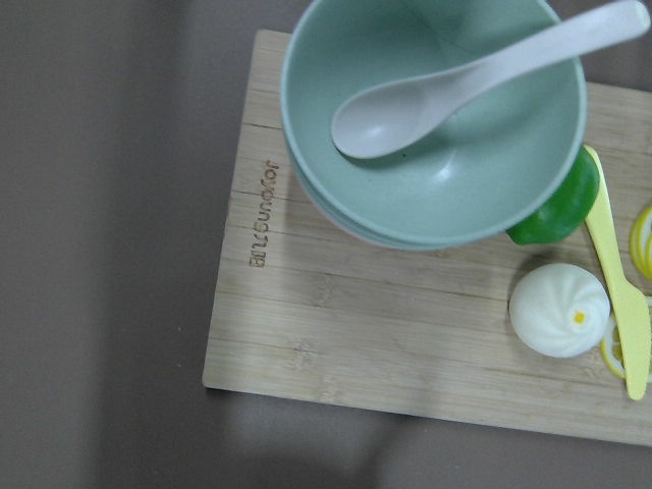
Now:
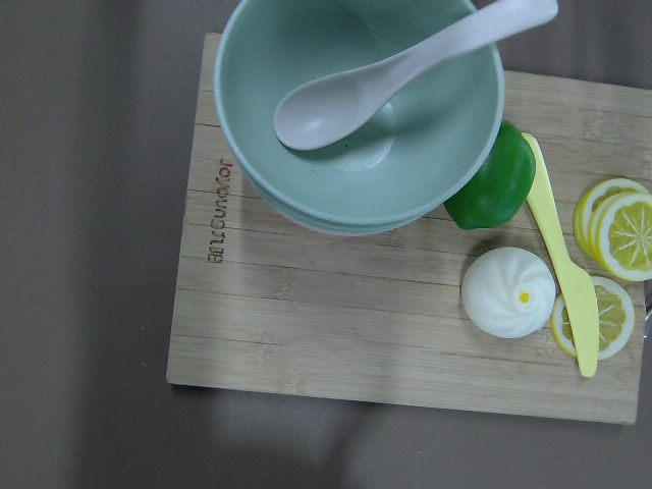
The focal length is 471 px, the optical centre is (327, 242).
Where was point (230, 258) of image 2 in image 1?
[272, 262]
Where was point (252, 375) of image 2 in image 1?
[289, 382]
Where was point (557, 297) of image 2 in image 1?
[609, 317]
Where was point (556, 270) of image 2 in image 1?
[610, 289]
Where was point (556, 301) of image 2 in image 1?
[608, 320]
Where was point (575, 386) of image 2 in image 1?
[621, 408]
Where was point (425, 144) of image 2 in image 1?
[489, 157]
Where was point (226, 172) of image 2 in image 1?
[272, 175]
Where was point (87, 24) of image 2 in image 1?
[132, 14]
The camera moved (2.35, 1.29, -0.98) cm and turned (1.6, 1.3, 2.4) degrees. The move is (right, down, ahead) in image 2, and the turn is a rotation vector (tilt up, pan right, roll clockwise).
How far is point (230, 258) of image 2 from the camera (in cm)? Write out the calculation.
In image 1: (272, 262)
Lens distortion: small
Without the rotation = (272, 262) rotated by (-1.6, -1.3, -2.4) degrees = (262, 278)
Disparity in x = 262 - 230 = 32 px
Pixels from centre = 262 - 327 = -65 px
Depth = (focal length · move right - pixels from centre · move ahead) / disparity = (471 · 2.35 - (-65) · (-0.98)) / 32 = (1106.85 - 63.7) / 32 = 1043.15 / 32 = 32.6 cm
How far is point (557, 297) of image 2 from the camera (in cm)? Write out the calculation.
In image 1: (609, 317)
Lens distortion: small
Without the rotation = (609, 317) rotated by (-1.6, -1.3, -2.4) degrees = (599, 318)
Disparity in x = 599 - 557 = 42 px
Pixels from centre = 599 - 327 = 272 px
Depth = (focal length · move right - pixels from centre · move ahead) / disparity = (471 · 2.35 - 272 · (-0.98)) / 42 = (1106.85 - (-266.56)) / 42 = 1373.41 / 42 = 32.7 cm
